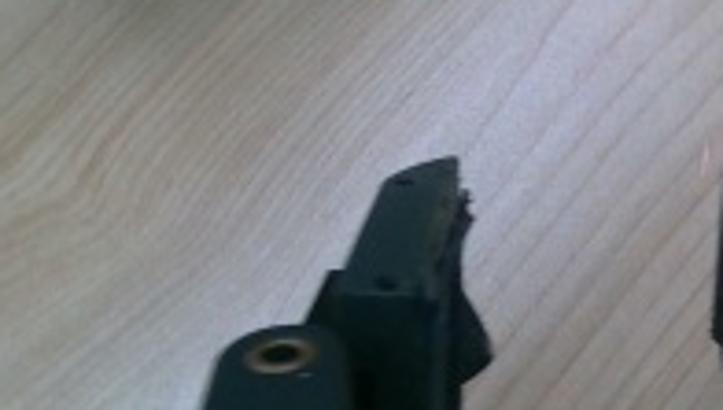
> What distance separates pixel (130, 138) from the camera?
~7.2 inches
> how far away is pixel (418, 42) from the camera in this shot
~7.2 inches
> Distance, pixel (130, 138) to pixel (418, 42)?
~2.6 inches
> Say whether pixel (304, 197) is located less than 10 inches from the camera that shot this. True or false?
True
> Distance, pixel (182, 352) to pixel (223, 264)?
~0.8 inches
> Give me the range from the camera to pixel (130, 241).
~6.9 inches
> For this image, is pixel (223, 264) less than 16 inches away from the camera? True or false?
True
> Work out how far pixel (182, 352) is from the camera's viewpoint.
~6.6 inches
